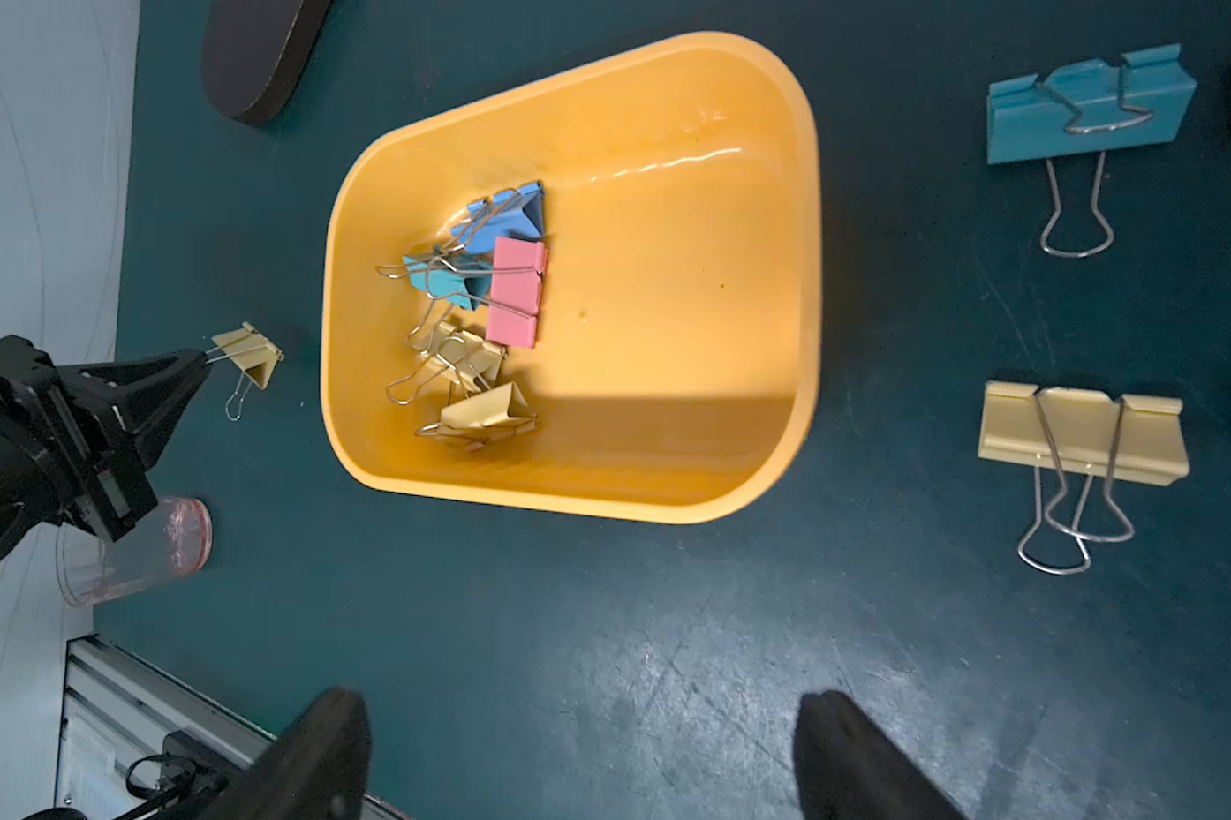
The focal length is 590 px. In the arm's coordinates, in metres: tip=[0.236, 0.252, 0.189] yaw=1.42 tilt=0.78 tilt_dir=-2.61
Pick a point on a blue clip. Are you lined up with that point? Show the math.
Blue clip: pixel (1094, 109)
Going straight down, the gripper lands at: (797, 568)
Gap right in the picture ≈ 0.101 m
Gap up in the picture ≈ 0.149 m
Picture right, in the arm's axes = (cos(yaw), sin(yaw)) = (cos(1.42), sin(1.42)) = (0.150, 0.989)
Picture up, in the arm's axes = (-sin(yaw), cos(yaw)) = (-0.989, 0.150)
Move = gap right · picture right + gap up · picture up = 0.101 · (0.150, 0.989) + 0.149 · (-0.989, 0.150) = (-0.132, 0.122) m
Goal = tip + move = (0.236, 0.252) + (-0.132, 0.122) = (0.104, 0.374) m
Distance to move = √((-0.132)² + 0.122²) = 0.180 m
Lined up (within 0.02 m)? 0.180 ≥ 0.02, so no
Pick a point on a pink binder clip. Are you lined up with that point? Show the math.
Pink binder clip: pixel (511, 322)
Going straight down, the gripper lands at: (797, 568)
Gap right in the picture ≈ -0.135 m
Gap up in the picture ≈ 0.107 m
Picture right, in the arm's axes = (cos(yaw), sin(yaw)) = (cos(1.42), sin(1.42)) = (0.150, 0.989)
Picture up, in the arm's axes = (-sin(yaw), cos(yaw)) = (-0.989, 0.150)
Move = gap right · picture right + gap up · picture up = -0.135 · (0.150, 0.989) + 0.107 · (-0.989, 0.150) = (-0.126, -0.117) m
Goal = tip + move = (0.236, 0.252) + (-0.126, -0.117) = (0.110, 0.135) m
Distance to move = √((-0.126)² + (-0.117)²) = 0.172 m
Lined up (within 0.02 m)? 0.172 ≥ 0.02, so no
